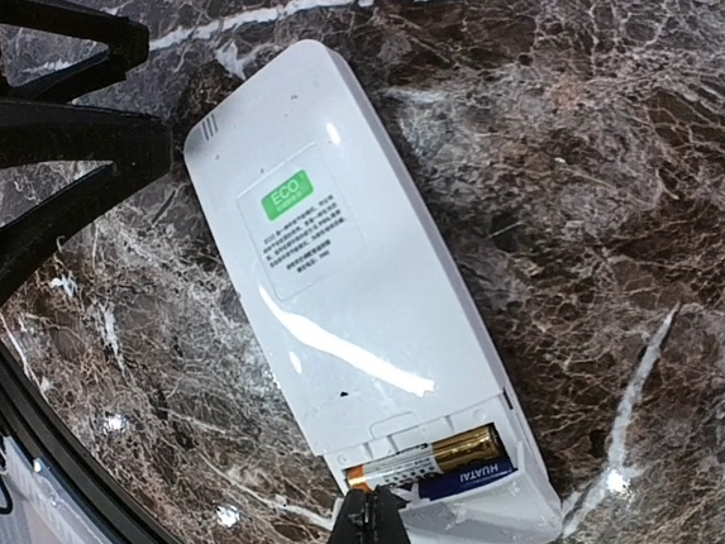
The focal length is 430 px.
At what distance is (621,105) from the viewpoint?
0.291 ft

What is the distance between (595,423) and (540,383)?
0.02 metres

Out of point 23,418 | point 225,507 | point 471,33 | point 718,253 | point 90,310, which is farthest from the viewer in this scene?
point 23,418

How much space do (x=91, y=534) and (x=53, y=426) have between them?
0.07m

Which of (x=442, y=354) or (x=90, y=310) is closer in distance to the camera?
(x=442, y=354)

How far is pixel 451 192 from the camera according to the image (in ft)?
0.35

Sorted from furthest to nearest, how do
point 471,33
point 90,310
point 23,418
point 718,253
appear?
point 23,418 → point 90,310 → point 471,33 → point 718,253

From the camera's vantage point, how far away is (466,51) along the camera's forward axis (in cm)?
10.3

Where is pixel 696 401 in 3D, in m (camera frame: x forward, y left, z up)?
(0.085, -0.086, -0.033)

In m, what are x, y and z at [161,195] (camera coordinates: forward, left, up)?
(0.148, 0.075, 0.029)

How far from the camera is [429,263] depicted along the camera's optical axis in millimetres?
94

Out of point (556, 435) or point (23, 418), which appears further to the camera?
point (23, 418)

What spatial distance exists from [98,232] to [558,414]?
18.8cm

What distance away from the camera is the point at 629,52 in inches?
3.39

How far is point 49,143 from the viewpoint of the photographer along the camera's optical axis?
7.6 centimetres

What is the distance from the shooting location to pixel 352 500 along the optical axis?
0.08 m

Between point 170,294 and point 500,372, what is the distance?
11.7cm

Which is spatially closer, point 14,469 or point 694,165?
point 694,165

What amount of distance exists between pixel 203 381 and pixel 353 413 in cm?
7.0

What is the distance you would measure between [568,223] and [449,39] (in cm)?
5.8

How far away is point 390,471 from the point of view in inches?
4.05

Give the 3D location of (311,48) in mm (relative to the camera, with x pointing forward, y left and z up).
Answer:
(101, 13, 58)

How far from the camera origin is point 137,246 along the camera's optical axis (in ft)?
0.51
